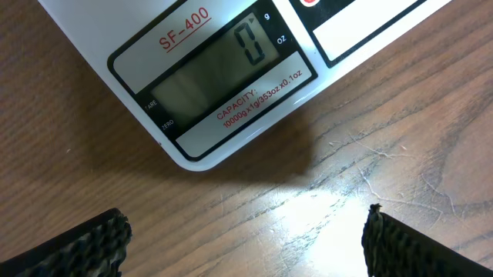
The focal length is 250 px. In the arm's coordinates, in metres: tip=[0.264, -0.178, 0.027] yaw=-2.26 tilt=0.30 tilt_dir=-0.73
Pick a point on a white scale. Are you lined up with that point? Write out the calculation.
White scale: at (211, 65)
Going straight down, the gripper lands at: (245, 191)
Gap right in the image ≈ -0.014 m
Gap up in the image ≈ 0.061 m
Image right, in the arm's axes = (cos(yaw), sin(yaw)) = (cos(-2.26), sin(-2.26)) = (-0.636, -0.772)
Image up, in the arm's axes = (-sin(yaw), cos(yaw)) = (0.772, -0.636)
Move = gap right × image right + gap up × image up = -0.014 × (-0.636, -0.772) + 0.061 × (0.772, -0.636) = (0.056, -0.028) m
Goal = tip + move = (0.264, -0.178) + (0.056, -0.028) = (0.320, -0.206) m
Length of the move = √(0.056² + (-0.028)²) = 0.063 m
Lined up (within 0.02 m)? 0.063 ≥ 0.02, so no
